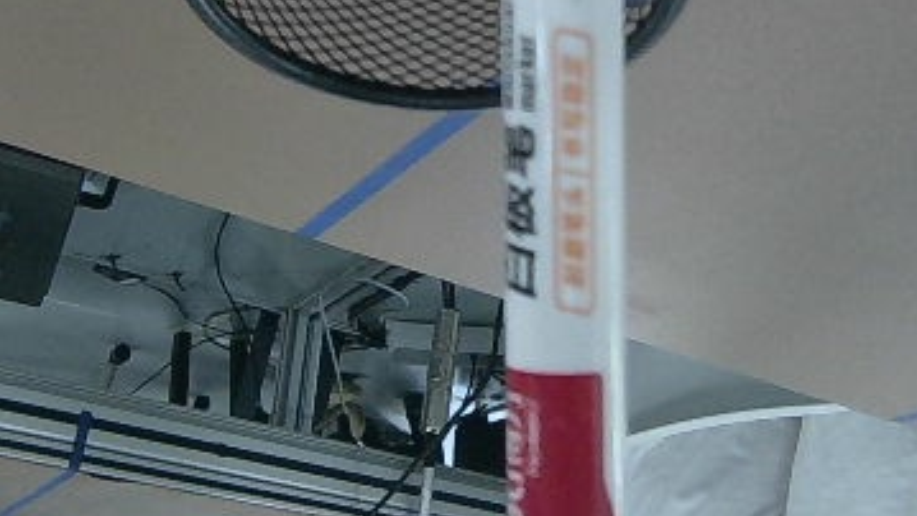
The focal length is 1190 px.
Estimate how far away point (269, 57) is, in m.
0.241
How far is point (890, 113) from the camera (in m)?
0.449
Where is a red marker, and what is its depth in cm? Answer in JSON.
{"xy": [553, 231], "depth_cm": 12.9}
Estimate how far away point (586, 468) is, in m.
0.129
